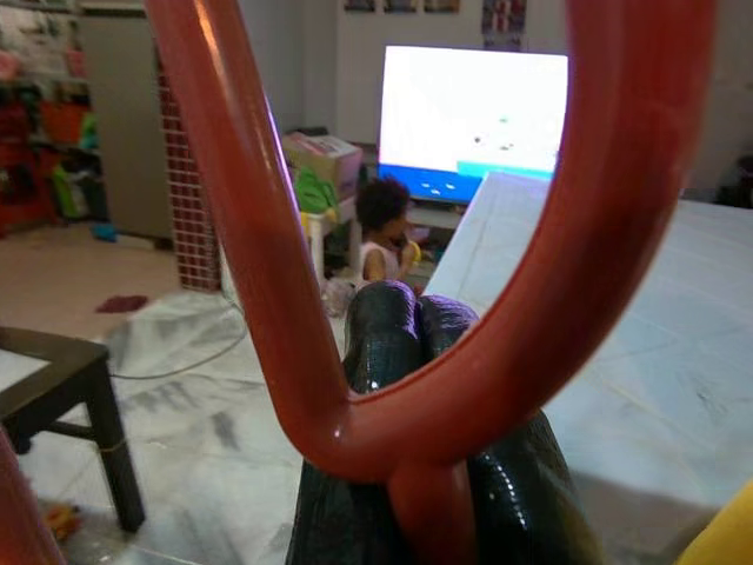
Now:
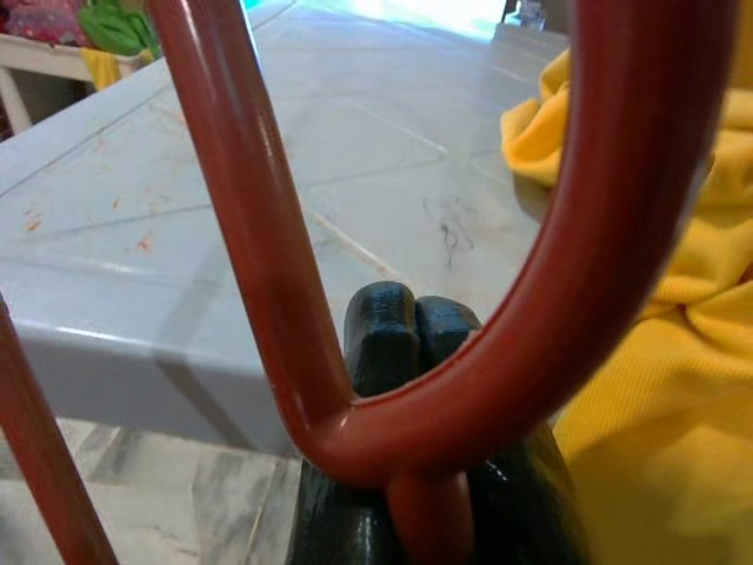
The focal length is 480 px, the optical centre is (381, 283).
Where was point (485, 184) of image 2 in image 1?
[715, 361]
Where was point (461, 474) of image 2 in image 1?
on the gripper
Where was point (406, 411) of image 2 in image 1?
on the gripper
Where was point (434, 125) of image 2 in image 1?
[653, 308]
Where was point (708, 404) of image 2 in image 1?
out of view
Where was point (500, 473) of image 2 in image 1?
on the gripper
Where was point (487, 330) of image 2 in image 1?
on the gripper
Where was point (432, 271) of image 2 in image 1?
[706, 428]
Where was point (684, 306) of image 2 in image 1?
out of view
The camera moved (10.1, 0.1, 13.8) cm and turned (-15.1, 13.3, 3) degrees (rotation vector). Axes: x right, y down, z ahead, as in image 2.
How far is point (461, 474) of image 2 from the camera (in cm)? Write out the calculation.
Match in image 1: it moves with the camera, so can't triangulate
Depth by eye ≈ 6.1 cm
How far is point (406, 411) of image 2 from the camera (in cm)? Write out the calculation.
Match in image 1: it moves with the camera, so can't triangulate
Depth by eye ≈ 6.0 cm
